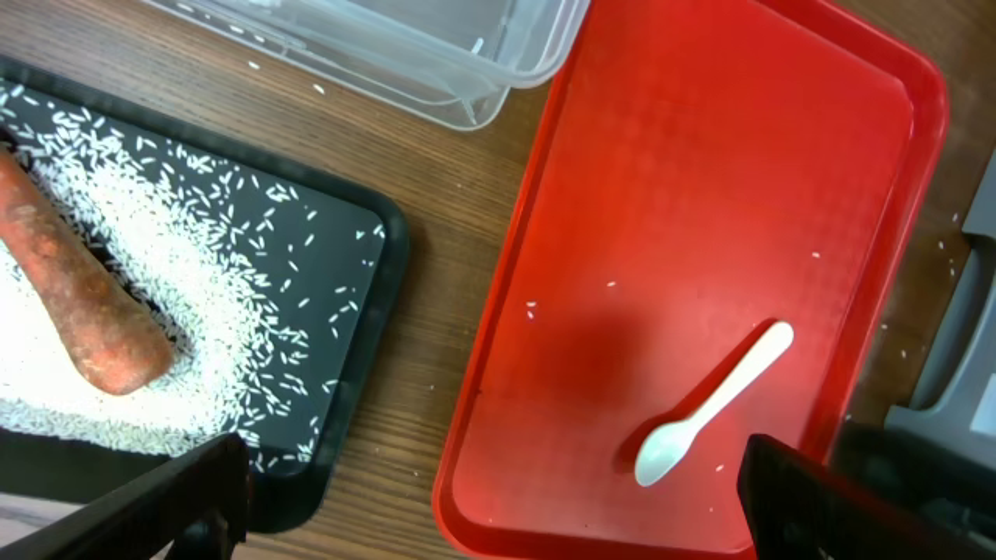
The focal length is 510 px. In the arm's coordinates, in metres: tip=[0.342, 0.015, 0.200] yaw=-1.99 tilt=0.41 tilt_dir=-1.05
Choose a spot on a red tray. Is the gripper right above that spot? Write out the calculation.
Red tray: at (741, 139)
Going straight down, the gripper lands at: (407, 292)
Gap right in the picture ≈ 0.224 m
Gap up in the picture ≈ 0.100 m
Picture right, in the arm's axes = (cos(yaw), sin(yaw)) = (cos(-1.99), sin(-1.99)) = (-0.407, -0.913)
Picture up, in the arm's axes = (-sin(yaw), cos(yaw)) = (0.913, -0.407)
Move = gap right · picture right + gap up · picture up = 0.224 · (-0.407, -0.913) + 0.100 · (0.913, -0.407) = (0.000, -0.245) m
New position = tip + move = (0.342, 0.015) + (0.000, -0.245) = (0.342, -0.230) m
Distance to move = √(0.000² + (-0.245)²) = 0.245 m
Lined up (within 0.02 m)? 0.245 ≥ 0.02, so no
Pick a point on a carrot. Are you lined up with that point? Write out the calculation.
Carrot: at (119, 349)
Going straight down, the gripper lands at: (407, 292)
Gap right in the picture ≈ -0.135 m
Gap up in the picture ≈ -0.016 m
Picture right, in the arm's axes = (cos(yaw), sin(yaw)) = (cos(-1.99), sin(-1.99)) = (-0.407, -0.913)
Picture up, in the arm's axes = (-sin(yaw), cos(yaw)) = (0.913, -0.407)
Move = gap right · picture right + gap up · picture up = -0.135 · (-0.407, -0.913) + (-0.016) · (0.913, -0.407) = (0.040, 0.130) m
New position = tip + move = (0.342, 0.015) + (0.040, 0.130) = (0.382, 0.145) m
Distance to move = √(0.040² + 0.130²) = 0.136 m
Lined up (within 0.02 m)? 0.136 ≥ 0.02, so no
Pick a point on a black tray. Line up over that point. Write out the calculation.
Black tray: at (53, 469)
Going straight down, the gripper lands at: (407, 292)
Gap right in the picture ≈ -0.178 m
Gap up in the picture ≈ -0.083 m
Picture right, in the arm's axes = (cos(yaw), sin(yaw)) = (cos(-1.99), sin(-1.99)) = (-0.407, -0.913)
Picture up, in the arm's axes = (-sin(yaw), cos(yaw)) = (0.913, -0.407)
Move = gap right · picture right + gap up · picture up = -0.178 · (-0.407, -0.913) + (-0.083) · (0.913, -0.407) = (-0.003, 0.196) m
New position = tip + move = (0.342, 0.015) + (-0.003, 0.196) = (0.339, 0.211) m
Distance to move = √((-0.003)² + 0.196²) = 0.196 m
Lined up before the move (within 0.02 m)? 0.196 ≥ 0.02, so no
